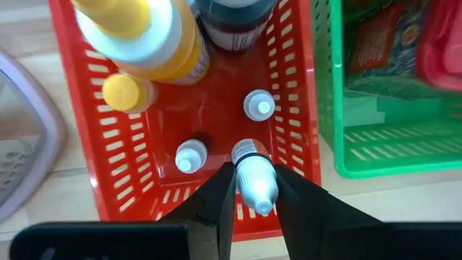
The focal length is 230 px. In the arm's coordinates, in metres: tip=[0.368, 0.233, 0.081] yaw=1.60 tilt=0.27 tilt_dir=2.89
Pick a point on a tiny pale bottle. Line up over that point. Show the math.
Tiny pale bottle: at (254, 180)
Where the gripper would land: (254, 173)
Offset right in the picture ≈ -0.004 m
Offset up in the picture ≈ 0.002 m
Picture right, in the arm's axes = (cos(yaw), sin(yaw)) = (cos(1.60), sin(1.60)) = (-0.029, 1.000)
Picture up, in the arm's axes = (-sin(yaw), cos(yaw)) = (-1.000, -0.029)
Move = offset right · picture right + offset up · picture up = -0.004 · (-0.029, 1.000) + 0.002 · (-1.000, -0.029) = (-0.002, -0.004) m
Goal = tip + move = (0.368, 0.233) + (-0.002, -0.004) = (0.366, 0.229) m
Distance to move = √((-0.002)² + (-0.004)²) = 0.004 m
Already lined up (within 0.02 m)? 0.004 < 0.02, so yes
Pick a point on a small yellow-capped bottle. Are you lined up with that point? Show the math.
Small yellow-capped bottle: at (124, 92)
Where the gripper would land: (254, 173)
Offset right in the picture ≈ -0.057 m
Offset up in the picture ≈ 0.037 m
Picture right, in the arm's axes = (cos(yaw), sin(yaw)) = (cos(1.60), sin(1.60)) = (-0.029, 1.000)
Picture up, in the arm's axes = (-sin(yaw), cos(yaw)) = (-1.000, -0.029)
Move = offset right · picture right + offset up · picture up = -0.057 · (-0.029, 1.000) + 0.037 · (-1.000, -0.029) = (-0.035, -0.058) m
Goal = tip + move = (0.368, 0.233) + (-0.035, -0.058) = (0.333, 0.175) m
Distance to move = √((-0.035)² + (-0.058)²) = 0.068 m
Lined up (within 0.02 m)? 0.068 ≥ 0.02, so no
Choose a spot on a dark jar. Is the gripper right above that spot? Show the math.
Dark jar: at (234, 21)
Where the gripper would land: (254, 173)
Offset right in the picture ≈ -0.010 m
Offset up in the picture ≈ 0.062 m
Picture right, in the arm's axes = (cos(yaw), sin(yaw)) = (cos(1.60), sin(1.60)) = (-0.029, 1.000)
Picture up, in the arm's axes = (-sin(yaw), cos(yaw)) = (-1.000, -0.029)
Move = offset right · picture right + offset up · picture up = -0.010 · (-0.029, 1.000) + 0.062 · (-1.000, -0.029) = (-0.062, -0.012) m
Goal = tip + move = (0.368, 0.233) + (-0.062, -0.012) = (0.306, 0.221) m
Distance to move = √((-0.062)² + (-0.012)²) = 0.063 m
Lined up (within 0.02 m)? 0.063 ≥ 0.02, so no
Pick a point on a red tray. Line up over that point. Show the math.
Red tray: at (115, 144)
Where the gripper would land: (254, 173)
Offset right in the picture ≈ -0.074 m
Offset up in the picture ≈ 0.011 m
Picture right, in the arm's axes = (cos(yaw), sin(yaw)) = (cos(1.60), sin(1.60)) = (-0.029, 1.000)
Picture up, in the arm's axes = (-sin(yaw), cos(yaw)) = (-1.000, -0.029)
Move = offset right · picture right + offset up · picture up = -0.074 · (-0.029, 1.000) + 0.011 · (-1.000, -0.029) = (-0.009, -0.074) m
Goal = tip + move = (0.368, 0.233) + (-0.009, -0.074) = (0.359, 0.159) m
Distance to move = √((-0.009)² + (-0.074)²) = 0.075 m
Already lined up (within 0.02 m)? 0.075 ≥ 0.02, so no
